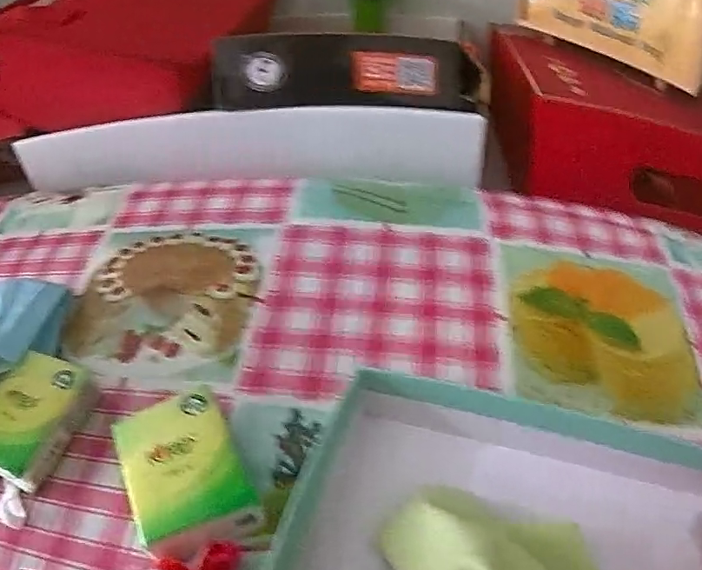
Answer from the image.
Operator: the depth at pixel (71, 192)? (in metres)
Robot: Somewhere near 0.382 metres.
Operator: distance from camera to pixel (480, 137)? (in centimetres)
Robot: Its depth is about 38.0 centimetres.
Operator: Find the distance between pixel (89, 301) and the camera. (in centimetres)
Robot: Looks like 29.3 centimetres.
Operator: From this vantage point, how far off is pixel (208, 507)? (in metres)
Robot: The camera is 0.175 metres from pixel (208, 507).
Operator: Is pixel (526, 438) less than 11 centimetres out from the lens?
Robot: No.
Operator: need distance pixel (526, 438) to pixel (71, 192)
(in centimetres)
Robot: About 36.8 centimetres.
